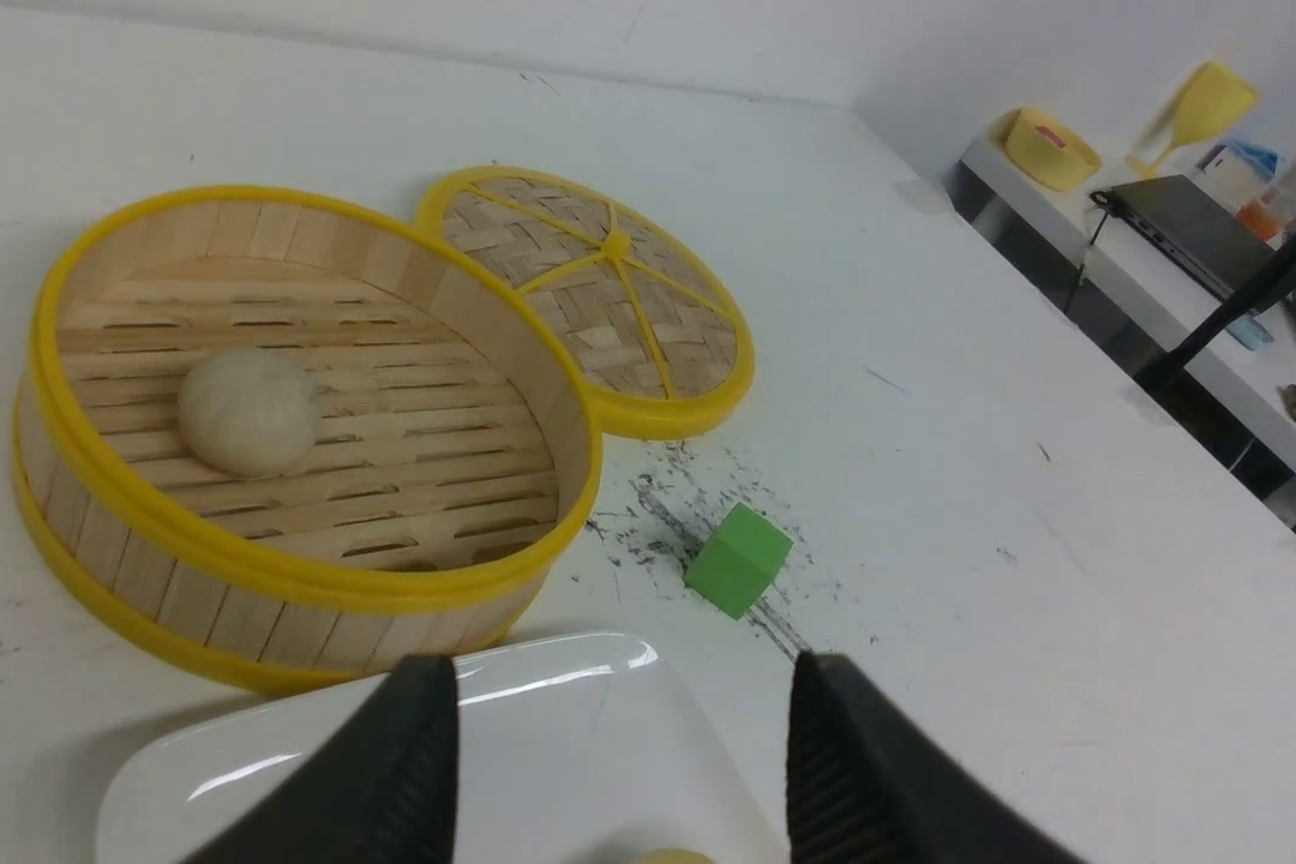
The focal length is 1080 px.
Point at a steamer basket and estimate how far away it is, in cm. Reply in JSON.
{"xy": [283, 580], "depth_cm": 35.4}
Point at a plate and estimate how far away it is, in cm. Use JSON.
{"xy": [598, 763], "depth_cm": 42.0}
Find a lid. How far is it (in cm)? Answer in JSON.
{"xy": [604, 274], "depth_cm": 61.9}
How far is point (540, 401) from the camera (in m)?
0.505
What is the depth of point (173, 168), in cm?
57.3
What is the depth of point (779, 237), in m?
0.847
